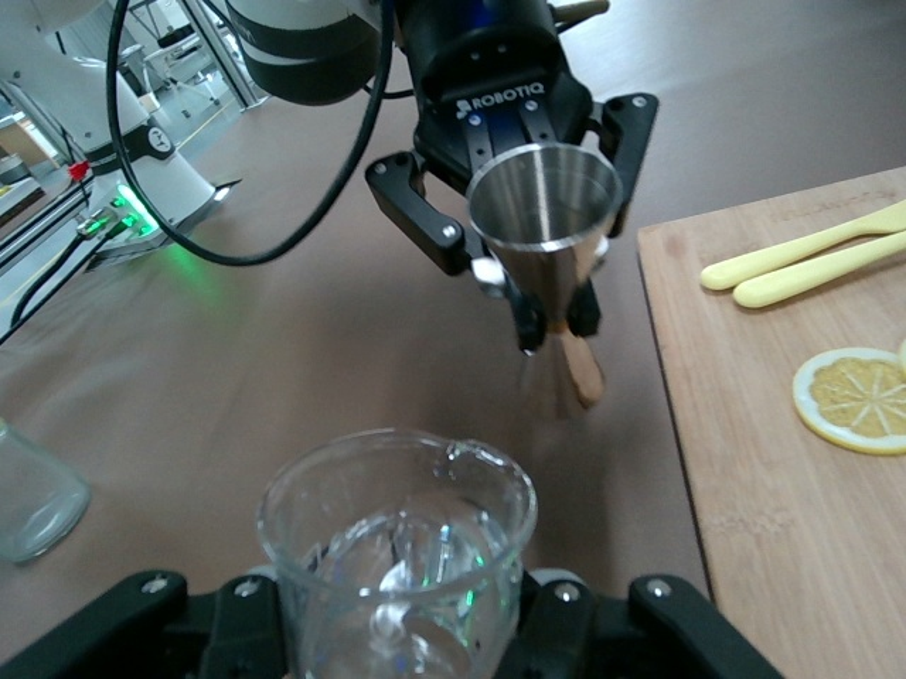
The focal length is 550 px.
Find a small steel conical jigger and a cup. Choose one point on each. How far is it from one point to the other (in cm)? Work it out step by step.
Small steel conical jigger: pixel (545, 198), depth ~ 19.3 cm
Cup: pixel (394, 531), depth ~ 16.2 cm
Offset in the image plane ~ 11.8 cm
Depth offset = 19.3 - 16.2 = 3.1 cm
Distance = sqrt(offset in the image plane**2 + depth offset**2) = sqrt(11.8**2 + 3.1**2) = 12.2 cm
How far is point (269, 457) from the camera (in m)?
0.392
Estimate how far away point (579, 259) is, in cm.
17.8
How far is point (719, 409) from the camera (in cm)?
27.0
